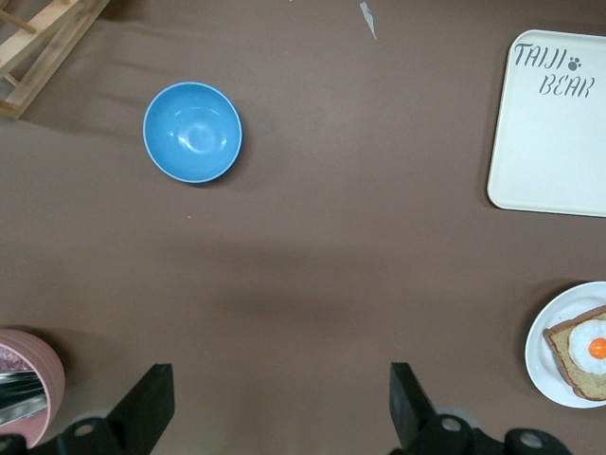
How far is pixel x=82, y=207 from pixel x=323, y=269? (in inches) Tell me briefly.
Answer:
The distance is about 15.2 in.
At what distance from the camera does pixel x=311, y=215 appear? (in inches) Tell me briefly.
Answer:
Roughly 22.6 in from the viewpoint.
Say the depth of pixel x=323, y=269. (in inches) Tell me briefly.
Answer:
About 23.2 in.
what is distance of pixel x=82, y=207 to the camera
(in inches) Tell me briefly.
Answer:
Roughly 22.1 in from the viewpoint.
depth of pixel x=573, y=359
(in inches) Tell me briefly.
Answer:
That's 22.7 in.
